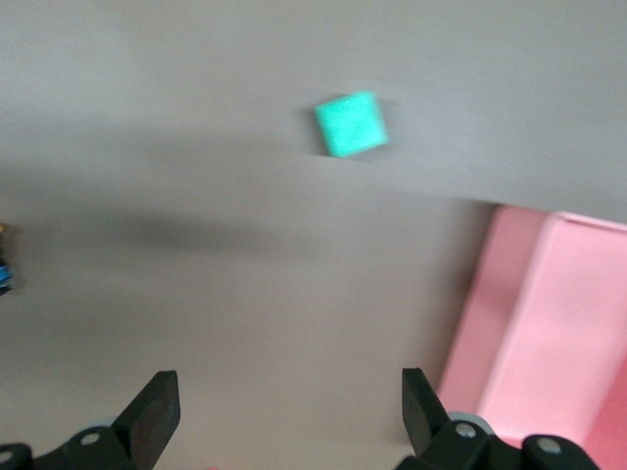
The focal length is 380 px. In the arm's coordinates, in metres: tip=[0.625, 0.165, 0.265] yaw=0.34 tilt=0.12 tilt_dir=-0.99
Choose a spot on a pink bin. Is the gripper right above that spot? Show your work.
Pink bin: pixel (536, 366)
Spot straight below the gripper: (296, 234)
Error right in the image ≈ 0.302 m
Error up in the image ≈ -0.181 m
Image right, in the arm's axes = (cos(yaw), sin(yaw)) = (cos(0.34), sin(0.34)) = (0.943, 0.333)
Image up, in the arm's axes = (-sin(yaw), cos(yaw)) = (-0.333, 0.943)
Move = error right × image right + error up × image up = 0.302 × (0.943, 0.333) + (-0.181) × (-0.333, 0.943) = (0.345, -0.070) m
Goal = tip + move = (0.625, 0.165) + (0.345, -0.070) = (0.970, 0.095) m
Length of the move = √(0.345² + (-0.070)²) = 0.352 m
Lined up (within 0.02 m)? 0.352 ≥ 0.02, so no
